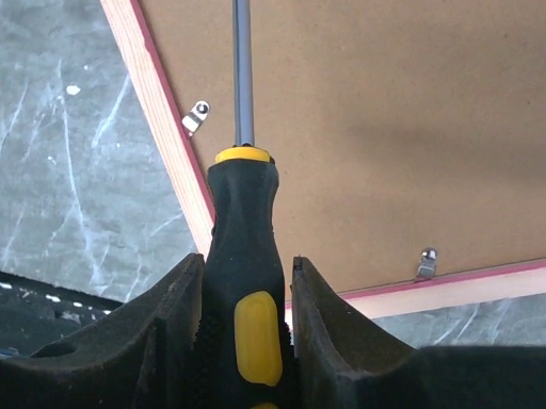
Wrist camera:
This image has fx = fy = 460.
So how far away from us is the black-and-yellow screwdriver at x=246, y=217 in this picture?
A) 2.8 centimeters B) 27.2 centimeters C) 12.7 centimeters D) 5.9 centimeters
C)
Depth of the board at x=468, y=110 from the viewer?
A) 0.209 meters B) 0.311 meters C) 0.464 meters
A)
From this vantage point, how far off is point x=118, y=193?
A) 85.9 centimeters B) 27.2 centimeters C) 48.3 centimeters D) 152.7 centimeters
B)
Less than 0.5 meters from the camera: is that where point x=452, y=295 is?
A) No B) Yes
B)
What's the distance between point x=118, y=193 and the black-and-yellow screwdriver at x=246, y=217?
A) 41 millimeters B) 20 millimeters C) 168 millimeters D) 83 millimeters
C)
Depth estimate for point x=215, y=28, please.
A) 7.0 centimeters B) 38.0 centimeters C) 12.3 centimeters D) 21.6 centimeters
D)
